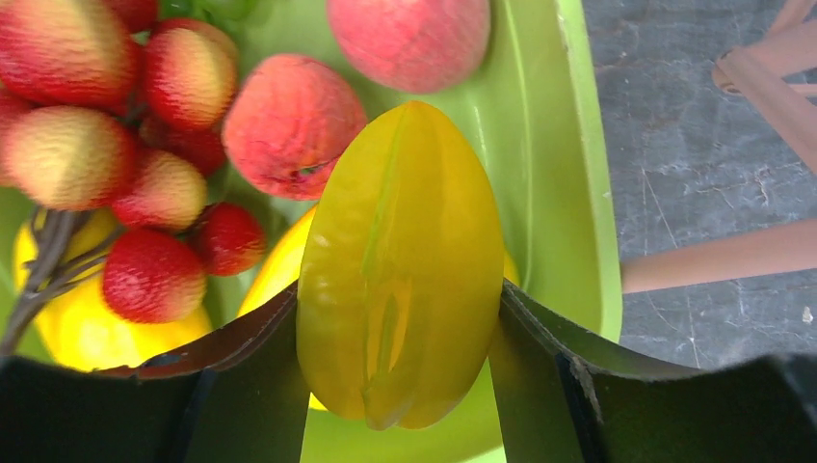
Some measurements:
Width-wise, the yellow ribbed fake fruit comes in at fifty-five millimetres.
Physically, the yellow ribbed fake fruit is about ninety millimetres in length.
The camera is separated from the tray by one hundred seventy-four millimetres.
